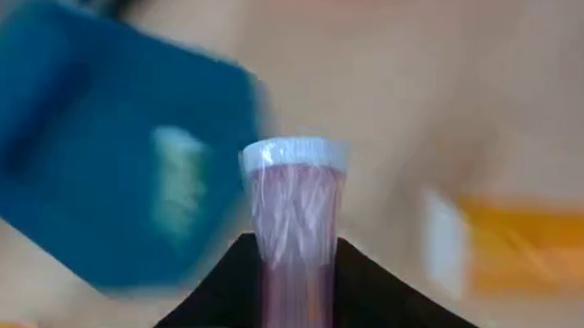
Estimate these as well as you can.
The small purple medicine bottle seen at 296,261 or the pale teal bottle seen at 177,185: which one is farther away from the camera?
That's the pale teal bottle.
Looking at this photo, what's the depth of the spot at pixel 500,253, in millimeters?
About 204 millimeters from the camera.
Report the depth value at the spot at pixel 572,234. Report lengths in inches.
Its depth is about 8.1 inches.
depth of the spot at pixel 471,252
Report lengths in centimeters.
The spot at pixel 471,252 sits about 21.1 centimeters away.
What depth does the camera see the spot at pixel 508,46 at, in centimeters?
25.9 centimeters.
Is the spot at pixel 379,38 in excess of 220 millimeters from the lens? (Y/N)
Y
